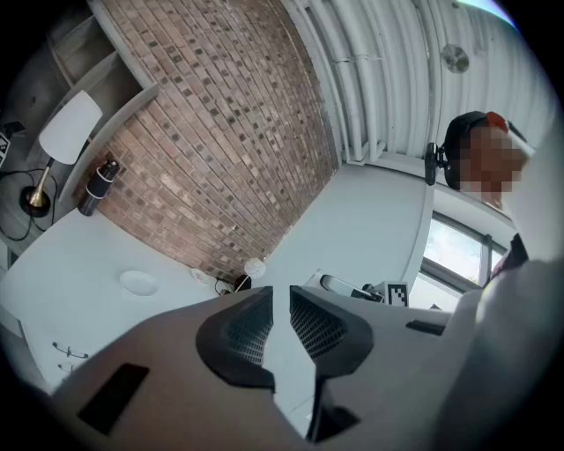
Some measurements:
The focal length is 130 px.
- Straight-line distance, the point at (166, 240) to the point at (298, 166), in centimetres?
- Just about 111.3 centimetres.
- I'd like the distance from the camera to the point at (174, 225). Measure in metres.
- 0.626 metres, roughly.
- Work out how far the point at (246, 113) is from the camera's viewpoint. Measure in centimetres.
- About 64.3 centimetres from the camera.
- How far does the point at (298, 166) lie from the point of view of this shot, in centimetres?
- The camera is 110.2 centimetres from the point at (298, 166).
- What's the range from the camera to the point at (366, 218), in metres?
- That's 1.168 metres.
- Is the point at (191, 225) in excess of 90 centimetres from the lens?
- no
